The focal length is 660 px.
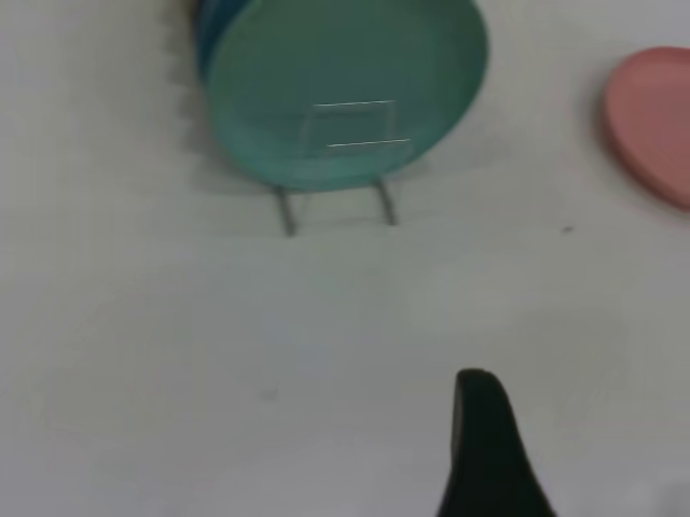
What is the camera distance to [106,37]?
1.895 feet

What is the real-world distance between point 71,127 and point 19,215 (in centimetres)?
8.8

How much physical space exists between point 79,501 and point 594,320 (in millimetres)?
381

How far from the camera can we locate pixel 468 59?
0.47 meters

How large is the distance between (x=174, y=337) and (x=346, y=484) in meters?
0.15

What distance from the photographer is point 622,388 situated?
48.8 cm

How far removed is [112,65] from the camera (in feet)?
1.85

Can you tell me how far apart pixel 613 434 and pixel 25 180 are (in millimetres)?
464

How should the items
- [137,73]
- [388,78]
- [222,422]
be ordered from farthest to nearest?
[137,73], [388,78], [222,422]

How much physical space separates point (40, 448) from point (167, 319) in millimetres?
110

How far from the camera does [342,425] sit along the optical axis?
440 mm

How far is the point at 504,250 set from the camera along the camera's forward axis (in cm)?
53.4

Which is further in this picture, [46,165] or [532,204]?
[532,204]

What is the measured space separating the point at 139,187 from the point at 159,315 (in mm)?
110

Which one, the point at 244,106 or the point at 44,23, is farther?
the point at 44,23

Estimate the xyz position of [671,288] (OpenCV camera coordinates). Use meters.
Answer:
(0.260, 0.018, 0.543)

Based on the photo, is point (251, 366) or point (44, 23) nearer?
point (251, 366)

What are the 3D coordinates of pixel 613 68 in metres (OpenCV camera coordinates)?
(0.262, -0.199, 0.670)

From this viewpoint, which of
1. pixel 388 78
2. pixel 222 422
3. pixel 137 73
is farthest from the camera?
pixel 137 73

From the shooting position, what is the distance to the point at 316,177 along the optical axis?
0.53 metres

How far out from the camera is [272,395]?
1.451 feet

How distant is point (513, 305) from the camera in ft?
1.67

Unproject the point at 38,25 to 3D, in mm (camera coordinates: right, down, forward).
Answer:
(-268, -207, 570)
